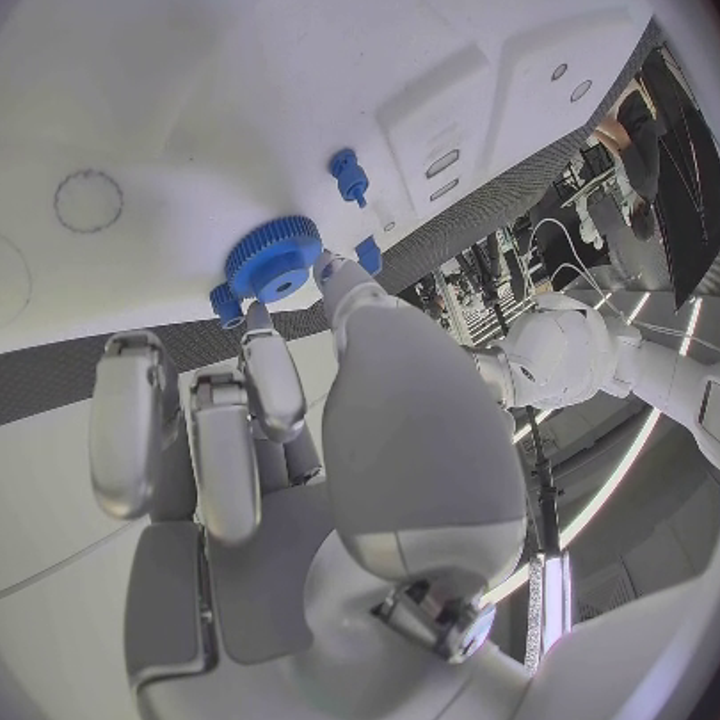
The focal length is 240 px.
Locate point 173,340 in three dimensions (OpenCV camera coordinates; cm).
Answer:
(-16.5, -1.2, 17.3)

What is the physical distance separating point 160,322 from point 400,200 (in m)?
0.18

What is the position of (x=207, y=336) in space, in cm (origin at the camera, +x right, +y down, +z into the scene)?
(-15.4, -1.7, 21.2)

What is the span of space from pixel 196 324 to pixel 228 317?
0.230ft

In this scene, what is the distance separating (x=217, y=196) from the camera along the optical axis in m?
0.07

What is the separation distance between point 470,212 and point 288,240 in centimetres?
27.3

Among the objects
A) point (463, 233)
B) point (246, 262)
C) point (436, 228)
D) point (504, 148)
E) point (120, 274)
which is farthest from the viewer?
point (463, 233)

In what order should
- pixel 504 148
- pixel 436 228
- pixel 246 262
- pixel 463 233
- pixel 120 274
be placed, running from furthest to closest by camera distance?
pixel 463 233, pixel 436 228, pixel 504 148, pixel 246 262, pixel 120 274

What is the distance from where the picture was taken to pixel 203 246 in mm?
93

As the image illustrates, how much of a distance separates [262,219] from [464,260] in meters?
0.72

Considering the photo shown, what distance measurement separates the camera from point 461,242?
1.458 ft

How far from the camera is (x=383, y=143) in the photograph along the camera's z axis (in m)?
0.10

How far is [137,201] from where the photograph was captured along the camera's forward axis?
50 mm

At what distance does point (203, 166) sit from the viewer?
5.8cm

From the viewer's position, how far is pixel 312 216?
0.12 metres

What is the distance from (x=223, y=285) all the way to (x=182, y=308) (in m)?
0.03

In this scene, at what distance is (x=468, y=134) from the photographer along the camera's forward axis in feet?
0.35

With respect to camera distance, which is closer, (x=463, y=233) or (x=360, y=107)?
(x=360, y=107)

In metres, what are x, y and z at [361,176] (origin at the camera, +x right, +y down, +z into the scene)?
(0.002, -0.063, 0.093)

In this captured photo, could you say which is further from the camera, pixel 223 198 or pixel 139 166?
pixel 223 198

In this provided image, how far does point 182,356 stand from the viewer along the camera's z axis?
0.21 metres

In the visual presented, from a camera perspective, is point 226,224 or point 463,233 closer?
point 226,224

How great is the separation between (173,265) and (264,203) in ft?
0.17
